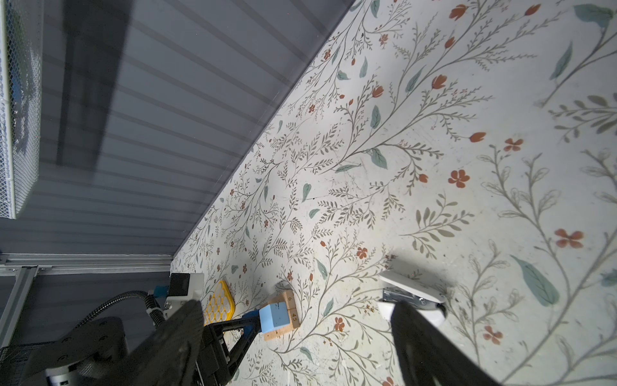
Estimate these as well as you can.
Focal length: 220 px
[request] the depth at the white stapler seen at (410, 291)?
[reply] 0.200 metres
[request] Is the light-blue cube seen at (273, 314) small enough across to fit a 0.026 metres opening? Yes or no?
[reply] no
